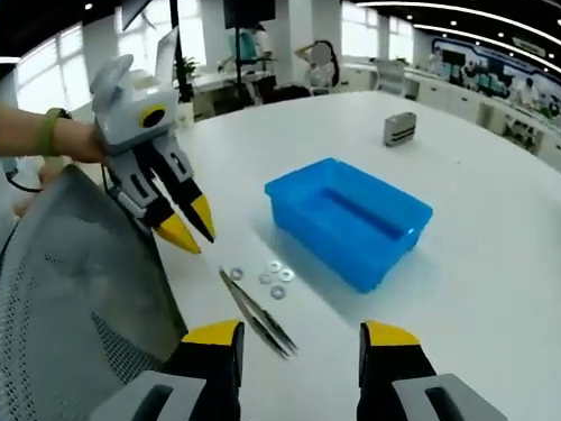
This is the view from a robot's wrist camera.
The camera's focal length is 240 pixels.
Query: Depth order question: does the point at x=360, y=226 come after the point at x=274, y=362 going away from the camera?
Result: yes
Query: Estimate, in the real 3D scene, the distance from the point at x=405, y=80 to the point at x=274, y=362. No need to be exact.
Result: 311 centimetres
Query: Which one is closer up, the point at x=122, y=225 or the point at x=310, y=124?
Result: the point at x=122, y=225
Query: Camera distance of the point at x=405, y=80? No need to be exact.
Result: 228 centimetres
